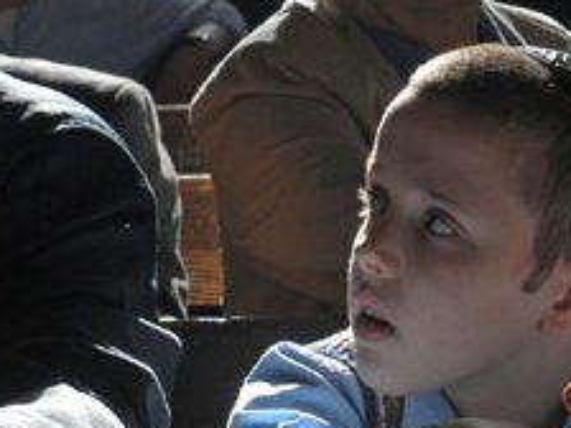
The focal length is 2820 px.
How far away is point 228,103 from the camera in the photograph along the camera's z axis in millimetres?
4721

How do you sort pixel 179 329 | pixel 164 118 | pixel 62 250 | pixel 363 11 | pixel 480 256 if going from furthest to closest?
pixel 164 118 → pixel 363 11 → pixel 179 329 → pixel 62 250 → pixel 480 256

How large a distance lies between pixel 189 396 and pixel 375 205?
1.14 metres

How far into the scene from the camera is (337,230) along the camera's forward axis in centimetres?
444

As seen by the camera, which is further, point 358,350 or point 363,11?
point 363,11

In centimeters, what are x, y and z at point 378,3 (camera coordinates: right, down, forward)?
(16, -36, 486)

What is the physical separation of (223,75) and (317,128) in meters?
0.24

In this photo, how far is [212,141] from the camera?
4.71 metres

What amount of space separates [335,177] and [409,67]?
36cm

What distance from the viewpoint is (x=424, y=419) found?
272 centimetres

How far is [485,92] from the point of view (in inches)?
104

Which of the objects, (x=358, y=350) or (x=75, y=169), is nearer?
(x=358, y=350)

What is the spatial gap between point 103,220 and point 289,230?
1.36m

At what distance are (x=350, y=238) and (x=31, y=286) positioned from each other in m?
1.43

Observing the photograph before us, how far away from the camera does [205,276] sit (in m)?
5.70

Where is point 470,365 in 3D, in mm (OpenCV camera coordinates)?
(172, 142, 2642)

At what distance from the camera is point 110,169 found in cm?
318

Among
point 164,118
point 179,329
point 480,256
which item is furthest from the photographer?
point 164,118

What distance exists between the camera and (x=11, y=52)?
6387 mm

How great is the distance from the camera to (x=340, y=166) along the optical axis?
4.52 metres

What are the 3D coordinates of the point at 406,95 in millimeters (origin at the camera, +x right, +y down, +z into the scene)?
(114, -112, 2678)

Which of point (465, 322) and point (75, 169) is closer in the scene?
point (465, 322)

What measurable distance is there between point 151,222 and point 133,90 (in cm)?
180
